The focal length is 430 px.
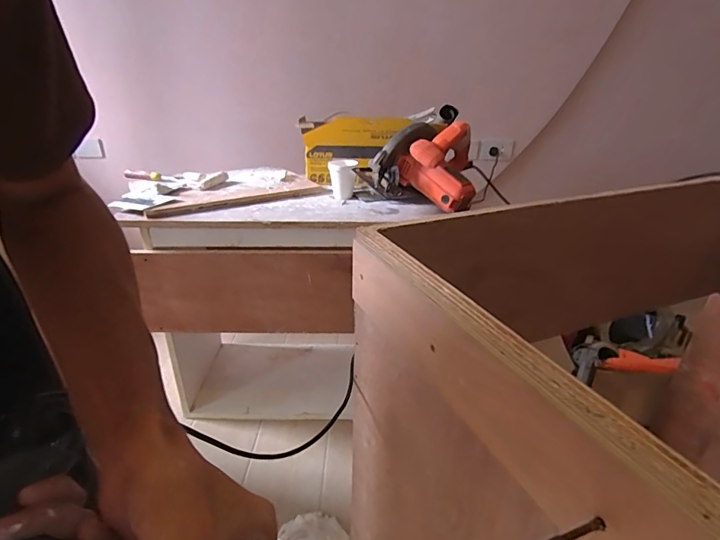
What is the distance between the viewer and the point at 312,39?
1.647 meters

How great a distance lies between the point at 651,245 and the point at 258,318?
2.728ft

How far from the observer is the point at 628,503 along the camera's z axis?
25.1cm

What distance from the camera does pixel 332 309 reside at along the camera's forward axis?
3.465ft

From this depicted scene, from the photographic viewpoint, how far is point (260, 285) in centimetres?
104.7

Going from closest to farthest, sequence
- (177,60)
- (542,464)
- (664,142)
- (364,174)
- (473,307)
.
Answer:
1. (542,464)
2. (473,307)
3. (364,174)
4. (664,142)
5. (177,60)

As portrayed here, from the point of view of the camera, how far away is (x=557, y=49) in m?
1.404

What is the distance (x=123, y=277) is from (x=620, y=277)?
780mm

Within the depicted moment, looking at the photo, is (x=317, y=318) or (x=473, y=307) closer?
(x=473, y=307)

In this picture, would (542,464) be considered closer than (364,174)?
Yes

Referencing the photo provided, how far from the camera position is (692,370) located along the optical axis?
106.0cm

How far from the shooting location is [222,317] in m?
1.062

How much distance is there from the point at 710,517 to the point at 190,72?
2023 mm

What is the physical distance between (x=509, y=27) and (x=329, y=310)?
41.28 inches

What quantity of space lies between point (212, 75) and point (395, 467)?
1.730 meters

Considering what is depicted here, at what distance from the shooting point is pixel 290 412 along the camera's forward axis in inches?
50.18

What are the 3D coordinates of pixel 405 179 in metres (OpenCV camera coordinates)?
(0.107, -0.216, 1.050)

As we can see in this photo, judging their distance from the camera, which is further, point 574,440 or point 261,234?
point 261,234

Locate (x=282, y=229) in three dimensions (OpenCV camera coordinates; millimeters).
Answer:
(-179, -91, 983)

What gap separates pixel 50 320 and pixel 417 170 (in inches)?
33.34

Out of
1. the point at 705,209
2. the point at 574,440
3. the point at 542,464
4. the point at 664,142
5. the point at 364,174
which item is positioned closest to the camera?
the point at 574,440

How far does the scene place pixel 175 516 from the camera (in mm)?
203

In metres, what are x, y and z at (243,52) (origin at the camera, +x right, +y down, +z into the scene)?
(-0.468, -0.867, 1.734)
